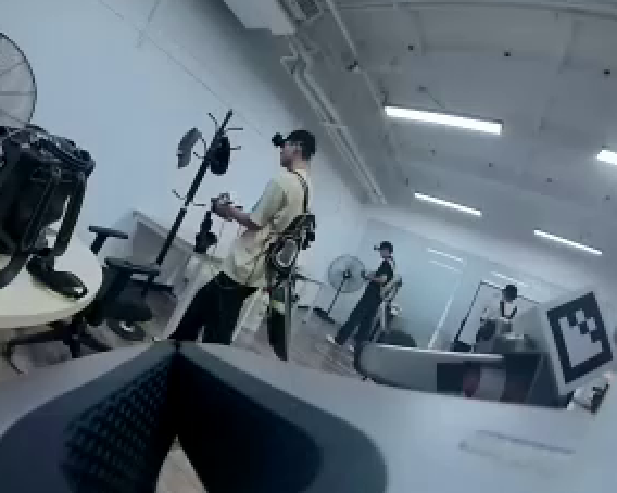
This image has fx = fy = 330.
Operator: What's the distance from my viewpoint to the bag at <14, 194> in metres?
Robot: 0.41 m
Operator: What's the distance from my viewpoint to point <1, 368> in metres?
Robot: 0.97 m
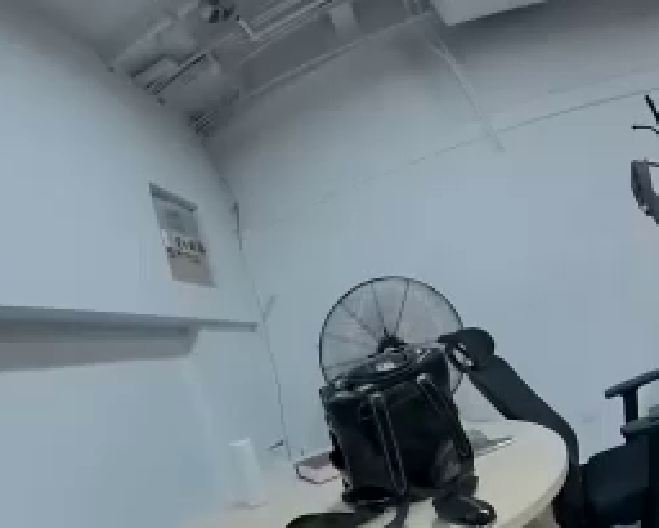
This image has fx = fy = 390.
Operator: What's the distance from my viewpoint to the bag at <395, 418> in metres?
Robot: 0.62 m
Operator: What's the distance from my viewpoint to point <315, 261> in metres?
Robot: 2.60 m
